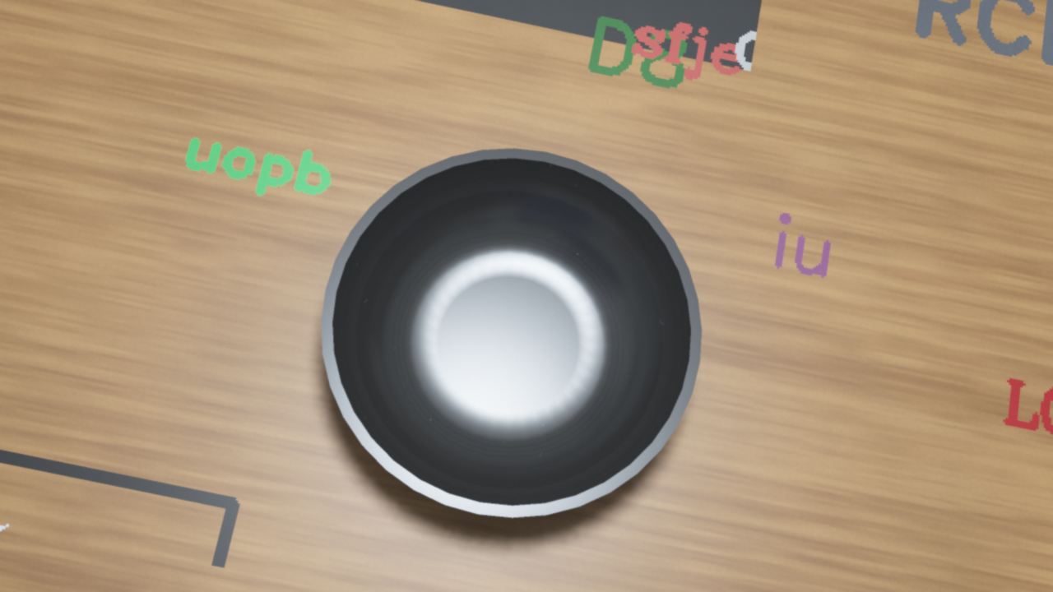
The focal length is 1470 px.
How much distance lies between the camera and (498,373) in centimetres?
41.5

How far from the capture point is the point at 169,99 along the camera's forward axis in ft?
1.426

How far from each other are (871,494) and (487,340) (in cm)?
11.8

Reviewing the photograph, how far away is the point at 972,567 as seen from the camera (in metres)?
0.415

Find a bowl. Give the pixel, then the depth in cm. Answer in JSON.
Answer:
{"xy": [511, 332], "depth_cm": 41.9}

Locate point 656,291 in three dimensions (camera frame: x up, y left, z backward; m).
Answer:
(0.001, -0.037, -0.415)

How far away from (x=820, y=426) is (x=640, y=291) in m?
0.065

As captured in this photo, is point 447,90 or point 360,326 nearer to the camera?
point 360,326

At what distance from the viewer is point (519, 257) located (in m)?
0.425

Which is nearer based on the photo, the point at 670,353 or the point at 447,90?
the point at 670,353

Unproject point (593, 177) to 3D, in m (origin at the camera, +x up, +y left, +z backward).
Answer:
(0.033, -0.019, -0.413)

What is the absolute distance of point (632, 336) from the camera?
0.418 m

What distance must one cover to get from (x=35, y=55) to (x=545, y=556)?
0.690 ft

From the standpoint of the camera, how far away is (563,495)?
1.280 ft

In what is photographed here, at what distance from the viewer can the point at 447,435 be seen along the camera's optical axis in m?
0.408

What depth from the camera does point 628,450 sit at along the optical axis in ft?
1.306

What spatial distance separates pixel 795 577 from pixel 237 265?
181mm
